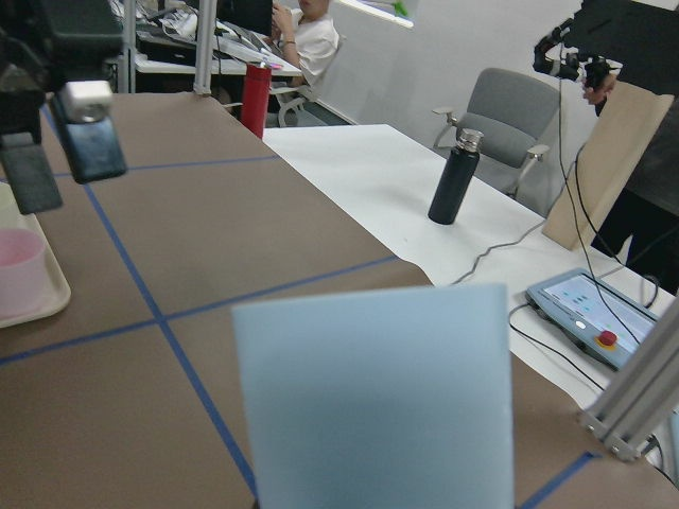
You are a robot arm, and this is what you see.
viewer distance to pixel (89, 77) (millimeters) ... 207
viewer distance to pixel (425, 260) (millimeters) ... 1035
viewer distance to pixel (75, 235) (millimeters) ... 695
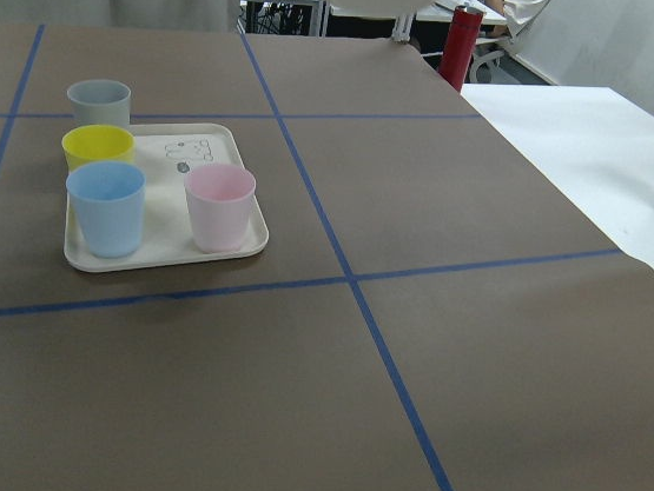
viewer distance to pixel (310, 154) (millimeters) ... 830
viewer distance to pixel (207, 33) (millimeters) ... 1170
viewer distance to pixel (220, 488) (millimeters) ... 421
